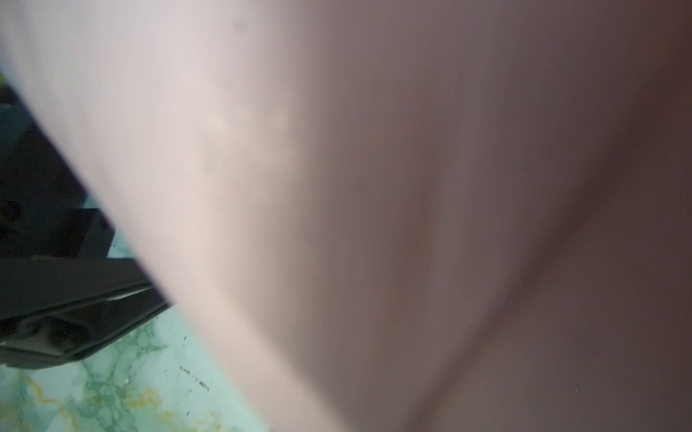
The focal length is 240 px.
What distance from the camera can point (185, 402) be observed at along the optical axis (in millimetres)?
154

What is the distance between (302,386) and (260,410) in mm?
102

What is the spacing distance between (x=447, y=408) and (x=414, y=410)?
0.081 feet

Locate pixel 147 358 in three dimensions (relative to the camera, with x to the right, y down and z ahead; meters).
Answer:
(-0.154, 0.098, 0.168)

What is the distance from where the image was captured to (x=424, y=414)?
6.6 centimetres

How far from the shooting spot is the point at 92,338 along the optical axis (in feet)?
0.36

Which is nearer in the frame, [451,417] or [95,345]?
[451,417]

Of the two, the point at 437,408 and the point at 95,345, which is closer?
the point at 437,408

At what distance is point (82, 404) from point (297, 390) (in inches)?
8.52

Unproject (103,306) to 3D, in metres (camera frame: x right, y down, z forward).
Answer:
(-0.123, 0.042, 0.113)

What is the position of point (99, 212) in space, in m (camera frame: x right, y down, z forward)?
(-0.155, 0.001, 0.139)

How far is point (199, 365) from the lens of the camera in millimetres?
161

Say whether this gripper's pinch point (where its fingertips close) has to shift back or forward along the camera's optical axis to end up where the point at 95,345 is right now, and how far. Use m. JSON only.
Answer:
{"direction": "forward", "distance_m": 0.017}

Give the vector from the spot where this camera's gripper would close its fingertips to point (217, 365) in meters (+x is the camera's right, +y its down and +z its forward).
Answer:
(-0.098, 0.047, 0.065)

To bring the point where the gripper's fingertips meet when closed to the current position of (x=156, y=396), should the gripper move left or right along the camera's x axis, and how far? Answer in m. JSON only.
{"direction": "left", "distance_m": 0.138}

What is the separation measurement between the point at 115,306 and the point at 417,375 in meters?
0.14

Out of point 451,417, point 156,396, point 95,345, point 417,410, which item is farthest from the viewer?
point 156,396

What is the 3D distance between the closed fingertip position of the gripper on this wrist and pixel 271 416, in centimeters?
7.9

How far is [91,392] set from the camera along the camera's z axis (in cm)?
16.6

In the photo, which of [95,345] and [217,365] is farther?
[217,365]

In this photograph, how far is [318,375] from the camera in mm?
73

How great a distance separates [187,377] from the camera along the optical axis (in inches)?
6.28

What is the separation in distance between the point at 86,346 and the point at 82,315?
0.01 meters

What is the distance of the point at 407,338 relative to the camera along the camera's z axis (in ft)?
0.38

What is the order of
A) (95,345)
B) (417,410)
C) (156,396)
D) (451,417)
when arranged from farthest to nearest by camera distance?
(156,396), (95,345), (417,410), (451,417)

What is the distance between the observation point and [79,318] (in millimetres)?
106

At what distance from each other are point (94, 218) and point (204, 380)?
11.3cm
